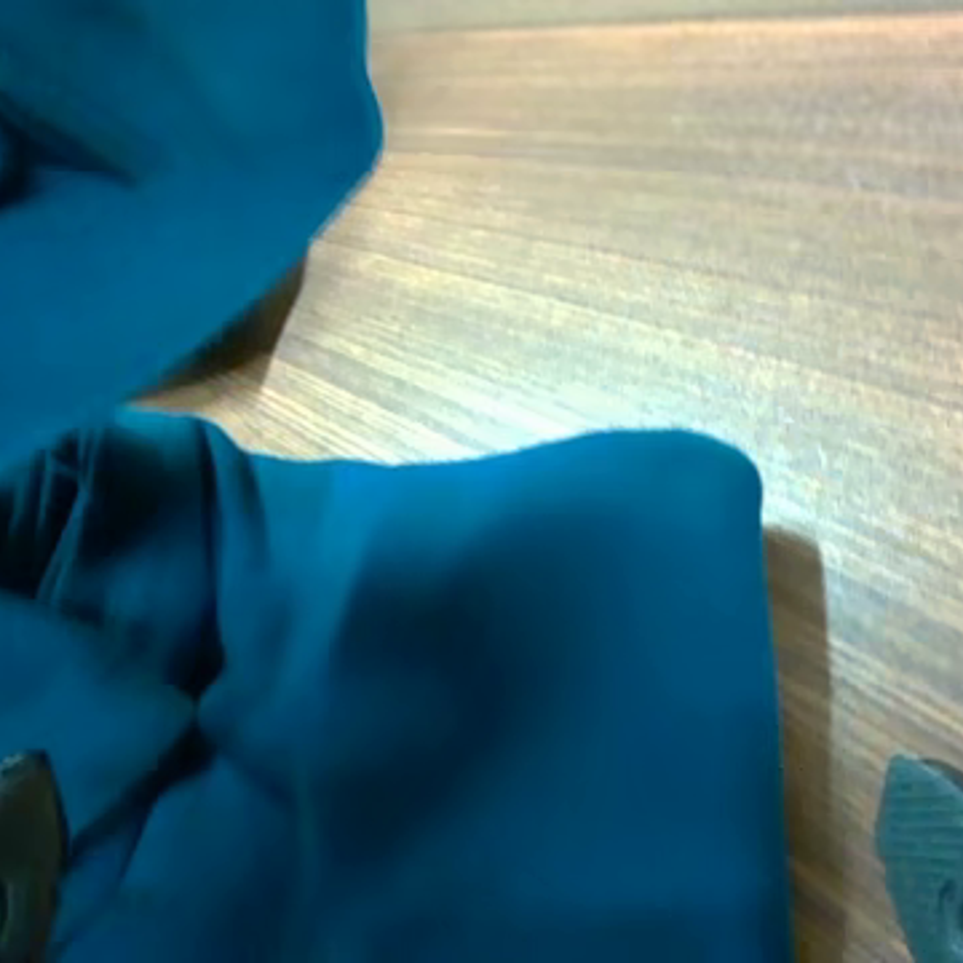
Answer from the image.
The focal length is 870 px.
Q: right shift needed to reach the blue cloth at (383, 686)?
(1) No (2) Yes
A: 1
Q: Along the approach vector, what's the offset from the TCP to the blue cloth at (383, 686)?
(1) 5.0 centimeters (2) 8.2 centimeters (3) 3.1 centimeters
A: 2
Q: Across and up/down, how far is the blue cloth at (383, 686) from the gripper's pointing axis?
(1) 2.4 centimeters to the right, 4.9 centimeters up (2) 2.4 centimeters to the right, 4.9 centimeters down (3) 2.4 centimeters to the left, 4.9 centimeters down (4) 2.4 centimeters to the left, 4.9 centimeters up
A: 3
